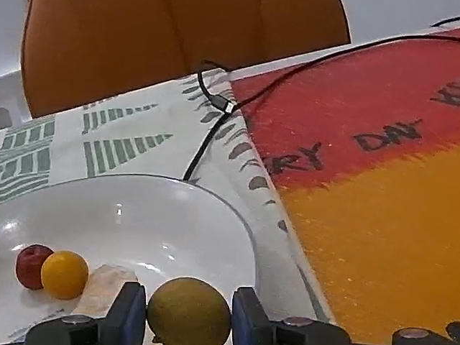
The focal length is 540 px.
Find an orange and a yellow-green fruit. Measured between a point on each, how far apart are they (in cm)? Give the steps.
Orange: at (62, 272), depth ≈ 26.0 cm
Yellow-green fruit: at (186, 311), depth ≈ 12.6 cm
Offset in the image plane ≈ 6.6 cm
Depth offset = 26.0 - 12.6 = 13.4 cm
Straight-line distance = √(offset in the image plane² + depth offset²) = √(6.6² + 13.4²) = 14.9 cm
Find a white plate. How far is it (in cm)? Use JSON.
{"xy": [159, 227], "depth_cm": 27.0}
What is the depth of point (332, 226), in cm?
28.6
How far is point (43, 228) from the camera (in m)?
0.298
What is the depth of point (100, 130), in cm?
46.1
